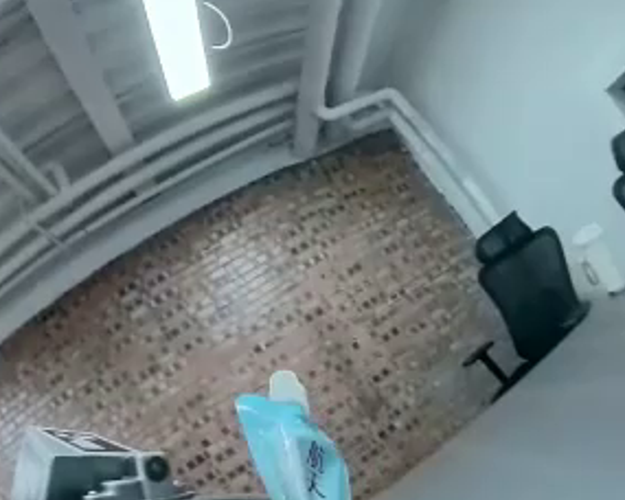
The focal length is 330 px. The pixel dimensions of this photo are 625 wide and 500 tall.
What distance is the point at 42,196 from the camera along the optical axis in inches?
64.13

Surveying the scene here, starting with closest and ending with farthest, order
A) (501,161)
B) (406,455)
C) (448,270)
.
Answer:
(406,455) → (501,161) → (448,270)

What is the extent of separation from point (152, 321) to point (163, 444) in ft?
2.456

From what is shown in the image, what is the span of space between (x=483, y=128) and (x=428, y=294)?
1.110 m

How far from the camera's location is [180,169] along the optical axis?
6.994 feet

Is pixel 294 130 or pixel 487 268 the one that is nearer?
pixel 487 268

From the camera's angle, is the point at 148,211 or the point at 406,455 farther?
the point at 148,211

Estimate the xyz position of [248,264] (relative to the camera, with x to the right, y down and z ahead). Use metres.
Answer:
(-0.402, 0.081, 2.115)

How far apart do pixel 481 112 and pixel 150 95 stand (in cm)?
197.6

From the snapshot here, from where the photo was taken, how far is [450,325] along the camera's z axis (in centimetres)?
208.1

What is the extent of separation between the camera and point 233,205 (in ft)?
7.535

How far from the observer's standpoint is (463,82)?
1967 mm

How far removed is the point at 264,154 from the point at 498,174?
1579 millimetres

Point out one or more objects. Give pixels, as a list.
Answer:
- small teal plastic spouted pouch (292, 466)

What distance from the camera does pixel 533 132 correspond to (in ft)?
5.506

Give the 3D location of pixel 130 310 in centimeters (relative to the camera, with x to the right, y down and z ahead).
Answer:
(-113.7, 31.9, 190.7)

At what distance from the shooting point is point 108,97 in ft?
5.039

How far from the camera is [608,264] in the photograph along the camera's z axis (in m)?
0.729
